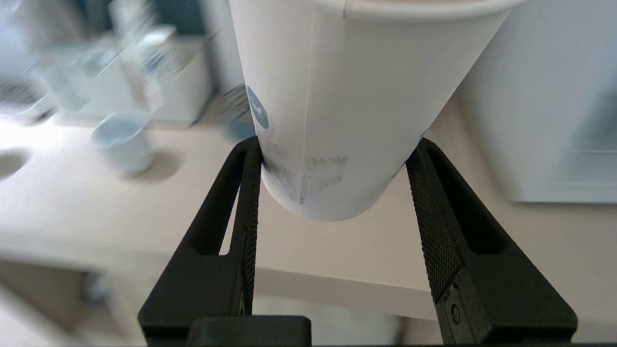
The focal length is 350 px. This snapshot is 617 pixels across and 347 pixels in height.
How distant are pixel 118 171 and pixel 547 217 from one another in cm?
63.9

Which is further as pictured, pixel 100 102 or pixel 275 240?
pixel 100 102

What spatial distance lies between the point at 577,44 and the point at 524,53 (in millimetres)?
112

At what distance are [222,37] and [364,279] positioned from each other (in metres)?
0.481

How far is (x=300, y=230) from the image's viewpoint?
0.476 metres

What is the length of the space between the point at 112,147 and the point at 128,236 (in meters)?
0.137

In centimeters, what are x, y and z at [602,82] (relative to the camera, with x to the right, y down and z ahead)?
(29.8, -9.2, 35.6)

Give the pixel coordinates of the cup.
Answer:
(358, 79)

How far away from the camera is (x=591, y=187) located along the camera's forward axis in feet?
1.506

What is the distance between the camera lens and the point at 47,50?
1.920 ft

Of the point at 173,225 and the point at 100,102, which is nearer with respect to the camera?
the point at 173,225

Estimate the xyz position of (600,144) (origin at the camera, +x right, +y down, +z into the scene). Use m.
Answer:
(0.335, -0.033, 0.403)

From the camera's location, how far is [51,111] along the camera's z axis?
67.7cm

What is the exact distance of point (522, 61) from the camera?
50.4 cm

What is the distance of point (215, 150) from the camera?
0.594 metres

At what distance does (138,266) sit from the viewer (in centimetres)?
50.1

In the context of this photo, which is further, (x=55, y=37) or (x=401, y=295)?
(x=55, y=37)

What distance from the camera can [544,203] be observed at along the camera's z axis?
0.494m
